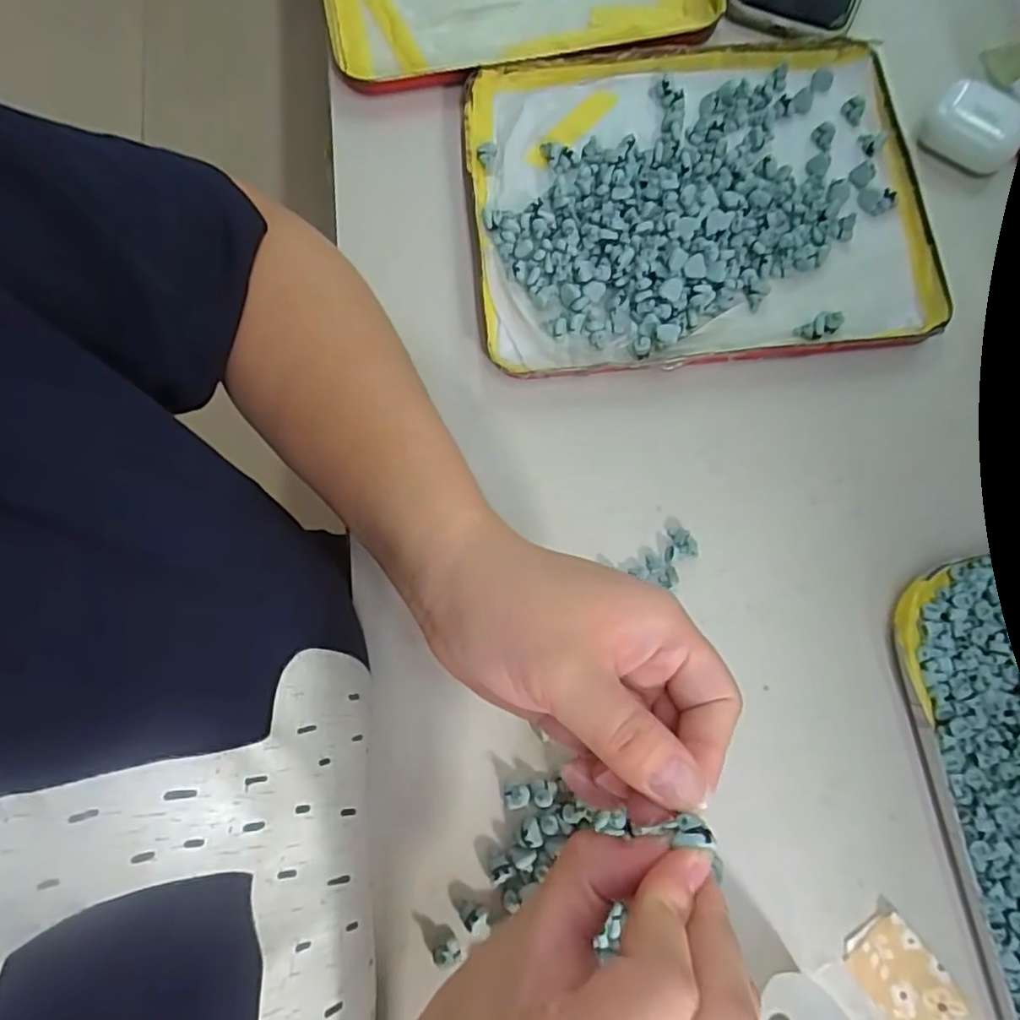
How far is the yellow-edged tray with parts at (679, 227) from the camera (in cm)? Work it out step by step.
Edges: (473, 230), (922, 189)
Physical size: about 25.1 cm
Size in the image = sqrt((922 - 473)^2 + (230 - 189)^2) = 451 px
Focal length: about 630 px
Depth = focal length * physical size / size in the image = 630 * 25.1 / 451 = 35.1 cm
